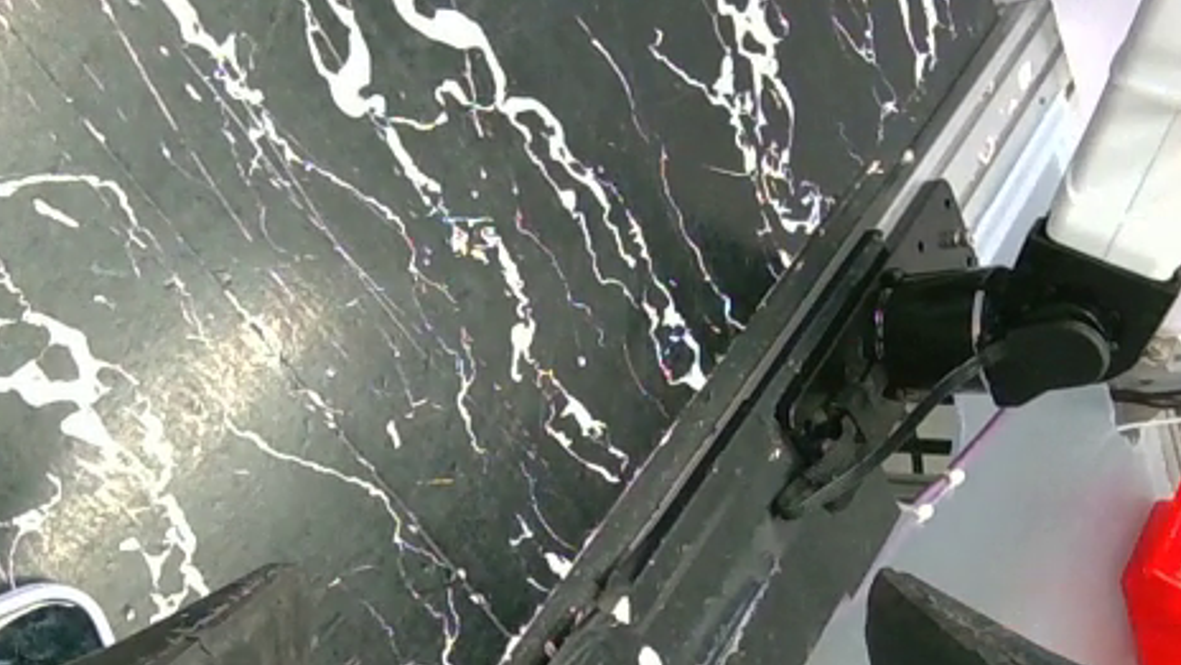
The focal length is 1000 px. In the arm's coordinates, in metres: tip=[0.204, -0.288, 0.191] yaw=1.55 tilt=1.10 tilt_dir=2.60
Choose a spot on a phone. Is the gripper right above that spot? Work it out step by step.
Phone: pixel (16, 638)
Going straight down, the gripper lands at: (154, 539)
Gap right in the picture ≈ -0.036 m
Gap up in the picture ≈ -0.023 m
Picture right, in the arm's axes = (cos(yaw), sin(yaw)) = (cos(1.55), sin(1.55)) = (0.021, 1.000)
Picture up, in the arm's axes = (-sin(yaw), cos(yaw)) = (-1.000, 0.021)
Move = gap right × picture right + gap up × picture up = -0.036 × (0.021, 1.000) + (-0.023) × (-1.000, 0.021) = (0.022, -0.036) m
New position = tip + move = (0.204, -0.288) + (0.022, -0.036) = (0.226, -0.324) m
Distance to move = √(0.022² + (-0.036)²) = 0.042 m
Lined up (within 0.02 m)? 0.042 ≥ 0.02, so no
